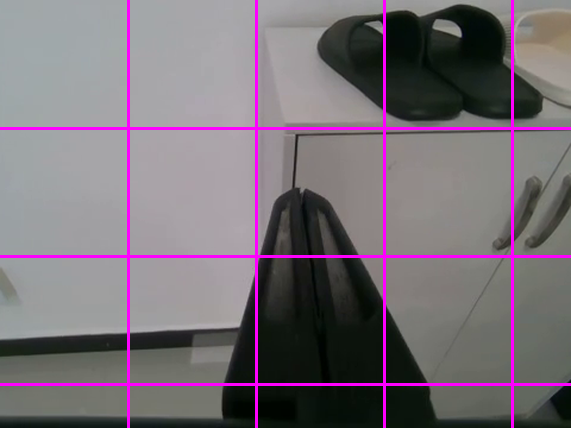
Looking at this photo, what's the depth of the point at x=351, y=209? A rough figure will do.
About 409 mm
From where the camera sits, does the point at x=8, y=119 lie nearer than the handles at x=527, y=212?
No
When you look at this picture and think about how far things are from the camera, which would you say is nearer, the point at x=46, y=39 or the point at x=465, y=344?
The point at x=46, y=39
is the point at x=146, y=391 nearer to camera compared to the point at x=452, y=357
No
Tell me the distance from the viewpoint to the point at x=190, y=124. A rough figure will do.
About 655 mm
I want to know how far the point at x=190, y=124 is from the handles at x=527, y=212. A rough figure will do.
About 506 mm
